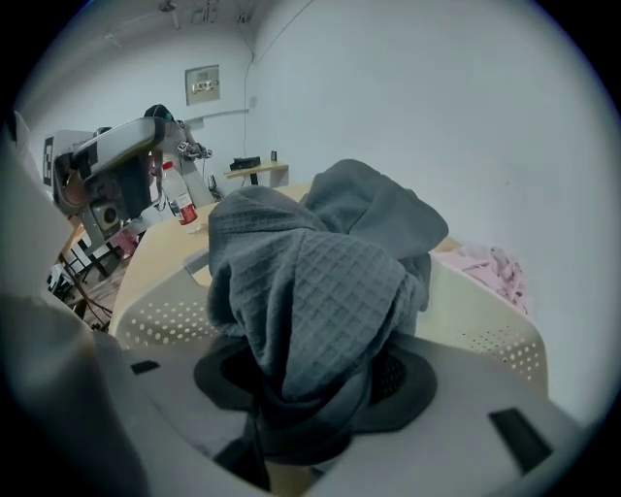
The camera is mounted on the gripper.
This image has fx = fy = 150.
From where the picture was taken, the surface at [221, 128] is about 1601 mm away.
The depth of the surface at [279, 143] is 1382 mm.
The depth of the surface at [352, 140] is 674 mm.
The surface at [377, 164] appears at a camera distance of 621 mm.
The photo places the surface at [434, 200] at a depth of 466 mm.
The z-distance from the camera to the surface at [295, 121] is 1010 mm.
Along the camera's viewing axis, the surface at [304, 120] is 921 mm out.
